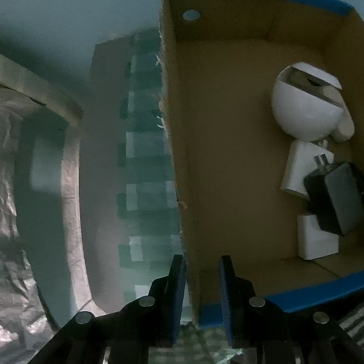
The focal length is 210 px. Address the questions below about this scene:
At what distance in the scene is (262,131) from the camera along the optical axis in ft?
0.724

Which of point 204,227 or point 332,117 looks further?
point 204,227

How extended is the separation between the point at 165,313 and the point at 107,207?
0.186m

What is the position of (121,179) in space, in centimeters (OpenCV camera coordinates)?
(-6.9, -0.4, 23.8)

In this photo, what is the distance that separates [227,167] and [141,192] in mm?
98

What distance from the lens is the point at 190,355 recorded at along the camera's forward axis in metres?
0.593

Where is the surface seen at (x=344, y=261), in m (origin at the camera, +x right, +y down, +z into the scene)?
(0.166, 0.078, 0.160)

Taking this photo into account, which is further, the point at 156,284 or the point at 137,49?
the point at 137,49

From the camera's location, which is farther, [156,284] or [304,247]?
[304,247]

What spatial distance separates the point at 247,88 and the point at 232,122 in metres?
0.049

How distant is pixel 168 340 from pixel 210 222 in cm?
16.2

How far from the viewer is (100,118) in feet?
0.807

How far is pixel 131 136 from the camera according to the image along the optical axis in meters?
0.240

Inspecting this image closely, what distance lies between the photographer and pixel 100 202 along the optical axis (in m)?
0.238

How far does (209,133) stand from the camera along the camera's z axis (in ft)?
0.739

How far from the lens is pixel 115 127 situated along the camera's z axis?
0.798 ft

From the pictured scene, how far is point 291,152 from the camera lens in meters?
0.207
